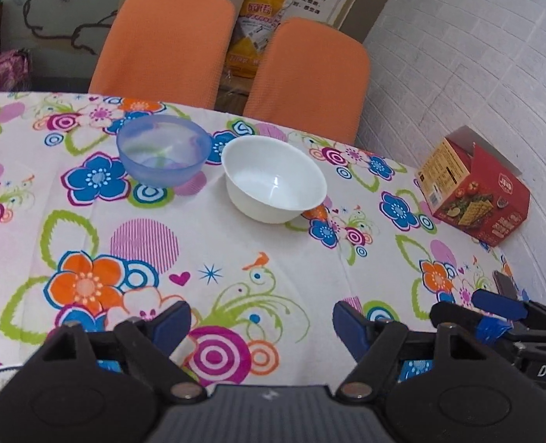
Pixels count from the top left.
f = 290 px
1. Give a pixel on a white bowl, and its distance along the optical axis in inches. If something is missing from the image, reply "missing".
x=274, y=179, 14 inches
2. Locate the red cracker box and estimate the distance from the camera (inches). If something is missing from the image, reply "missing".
x=474, y=195, 17 inches
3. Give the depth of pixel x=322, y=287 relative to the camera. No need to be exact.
11 inches
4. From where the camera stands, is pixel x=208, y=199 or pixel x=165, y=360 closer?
pixel x=165, y=360
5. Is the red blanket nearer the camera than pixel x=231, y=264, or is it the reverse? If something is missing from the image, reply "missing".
missing
